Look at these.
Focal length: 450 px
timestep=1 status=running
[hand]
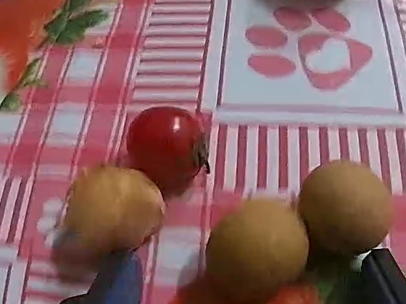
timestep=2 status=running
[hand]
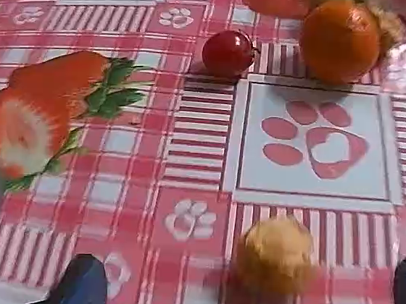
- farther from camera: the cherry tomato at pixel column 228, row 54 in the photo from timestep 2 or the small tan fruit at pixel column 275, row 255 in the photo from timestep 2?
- the cherry tomato
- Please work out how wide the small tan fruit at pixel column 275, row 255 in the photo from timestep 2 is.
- 2.9 centimeters
